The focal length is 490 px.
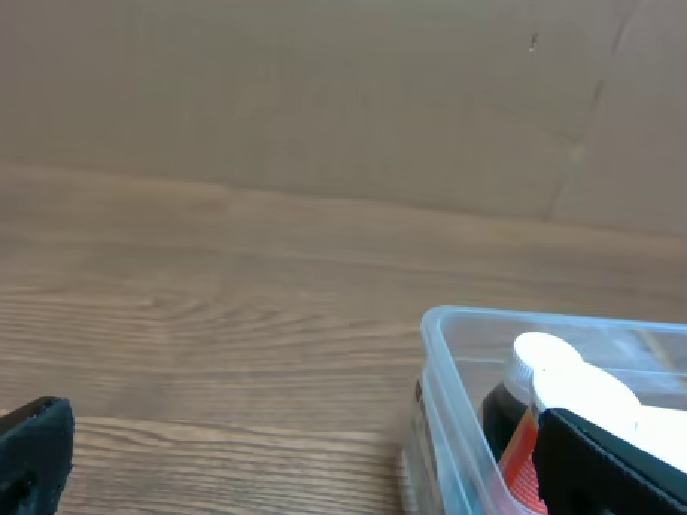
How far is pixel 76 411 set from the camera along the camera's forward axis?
0.913 feet

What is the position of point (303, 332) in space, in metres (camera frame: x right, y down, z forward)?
(-0.032, 0.059, 0.382)

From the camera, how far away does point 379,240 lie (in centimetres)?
54.4

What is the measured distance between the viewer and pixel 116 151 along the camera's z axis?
571 millimetres

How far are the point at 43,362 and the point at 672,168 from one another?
0.747 m

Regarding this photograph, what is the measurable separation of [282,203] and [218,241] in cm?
12.5

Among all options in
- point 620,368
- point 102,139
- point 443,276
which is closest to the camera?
point 620,368

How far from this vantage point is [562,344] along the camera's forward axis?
22.4cm

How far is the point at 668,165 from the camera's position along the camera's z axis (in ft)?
2.172

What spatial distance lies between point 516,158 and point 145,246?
46.3 centimetres

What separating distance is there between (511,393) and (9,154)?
0.619 meters

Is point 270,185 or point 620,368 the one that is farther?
point 270,185

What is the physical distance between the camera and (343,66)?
55.4 centimetres

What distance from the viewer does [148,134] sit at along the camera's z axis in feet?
1.857

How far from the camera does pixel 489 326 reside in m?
0.272

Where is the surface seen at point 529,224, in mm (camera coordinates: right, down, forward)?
(243, -44, 658)

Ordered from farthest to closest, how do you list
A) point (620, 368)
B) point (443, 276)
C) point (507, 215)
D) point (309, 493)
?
point (507, 215), point (443, 276), point (620, 368), point (309, 493)

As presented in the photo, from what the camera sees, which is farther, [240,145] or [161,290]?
[240,145]

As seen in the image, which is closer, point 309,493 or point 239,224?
point 309,493

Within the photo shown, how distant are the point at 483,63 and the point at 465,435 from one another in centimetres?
49.0

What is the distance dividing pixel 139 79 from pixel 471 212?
1.463 ft

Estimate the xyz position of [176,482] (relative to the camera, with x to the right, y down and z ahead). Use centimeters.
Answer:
(-9.0, 12.2, 25.3)

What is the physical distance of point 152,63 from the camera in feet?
1.731
